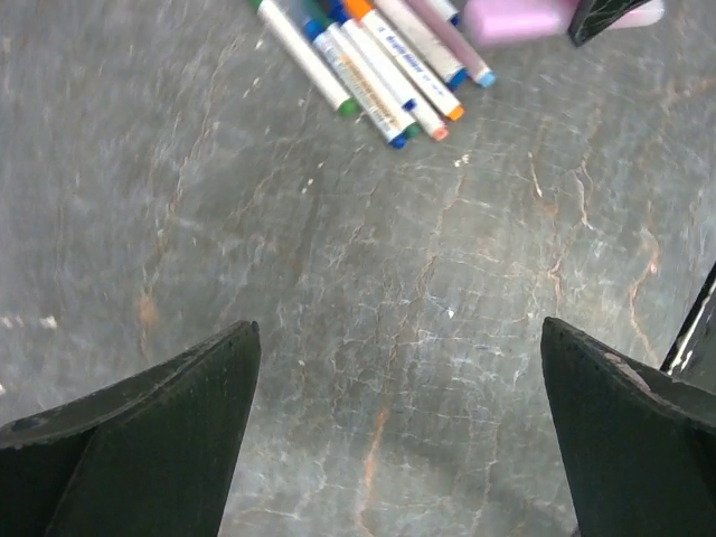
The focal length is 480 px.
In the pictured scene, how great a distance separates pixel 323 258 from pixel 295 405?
99 mm

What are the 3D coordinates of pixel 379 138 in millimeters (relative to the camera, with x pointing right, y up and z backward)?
(16, 91, -337)

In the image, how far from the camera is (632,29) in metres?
0.35

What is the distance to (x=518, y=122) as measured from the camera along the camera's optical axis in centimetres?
34.4

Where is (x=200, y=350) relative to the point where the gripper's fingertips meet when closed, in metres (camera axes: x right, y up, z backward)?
(-0.050, -0.001, 0.029)

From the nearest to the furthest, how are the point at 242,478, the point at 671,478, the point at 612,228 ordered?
the point at 671,478
the point at 242,478
the point at 612,228

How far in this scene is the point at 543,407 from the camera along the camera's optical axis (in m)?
0.33

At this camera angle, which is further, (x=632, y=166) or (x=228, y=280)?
(x=632, y=166)

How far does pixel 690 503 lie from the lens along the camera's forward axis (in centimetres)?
6.7

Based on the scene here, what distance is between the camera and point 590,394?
104mm

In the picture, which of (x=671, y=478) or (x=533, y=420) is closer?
(x=671, y=478)

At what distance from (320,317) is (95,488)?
25.5 centimetres

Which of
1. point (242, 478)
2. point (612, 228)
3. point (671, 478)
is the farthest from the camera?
point (612, 228)

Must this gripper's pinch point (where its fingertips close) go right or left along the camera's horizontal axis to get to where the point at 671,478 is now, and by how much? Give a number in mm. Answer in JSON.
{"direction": "right", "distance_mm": 37}

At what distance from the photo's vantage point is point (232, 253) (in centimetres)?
32.7

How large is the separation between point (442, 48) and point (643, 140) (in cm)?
17.2

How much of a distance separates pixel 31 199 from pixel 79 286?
62mm

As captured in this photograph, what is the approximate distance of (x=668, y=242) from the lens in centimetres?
34.6

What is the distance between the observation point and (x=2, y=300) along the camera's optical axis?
318 millimetres

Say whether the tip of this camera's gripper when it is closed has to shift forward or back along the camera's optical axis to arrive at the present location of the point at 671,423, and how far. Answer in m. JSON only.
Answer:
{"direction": "back", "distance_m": 0.077}

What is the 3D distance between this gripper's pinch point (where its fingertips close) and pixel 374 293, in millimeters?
183

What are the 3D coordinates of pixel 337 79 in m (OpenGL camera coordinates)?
(-0.013, 0.128, -0.331)

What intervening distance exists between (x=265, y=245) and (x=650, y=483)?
0.915 feet

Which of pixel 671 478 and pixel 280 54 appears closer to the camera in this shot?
pixel 671 478

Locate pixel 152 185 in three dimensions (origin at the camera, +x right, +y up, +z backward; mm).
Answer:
(-132, 54, -327)

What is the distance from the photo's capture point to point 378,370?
329 millimetres
